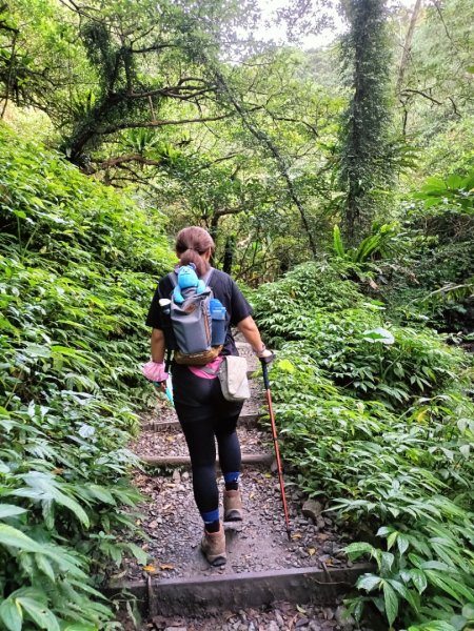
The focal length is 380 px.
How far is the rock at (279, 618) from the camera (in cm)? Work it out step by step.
Edges: (275, 610), (281, 627)
True size ≈ 9.7 cm
Size in pixels = √((281 − 275)² + (627 − 610)²) = 18 px
Depth = focal length × true size / size in pixels = 380 × 9.7 / 18 = 204.8 cm
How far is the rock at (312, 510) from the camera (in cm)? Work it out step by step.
Edges: (313, 499), (313, 521)
True size ≈ 15.7 cm
Size in pixels = 521 − 499 = 22 px
Depth = focal length × true size / size in pixels = 380 × 15.7 / 22 = 271.2 cm
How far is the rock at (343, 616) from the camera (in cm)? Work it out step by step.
Edges: (336, 608), (352, 630)
True size ≈ 14.0 cm
Size in pixels = √((352 − 336)² + (630 − 608)²) = 27 px
Depth = focal length × true size / size in pixels = 380 × 14.0 / 27 = 197.0 cm
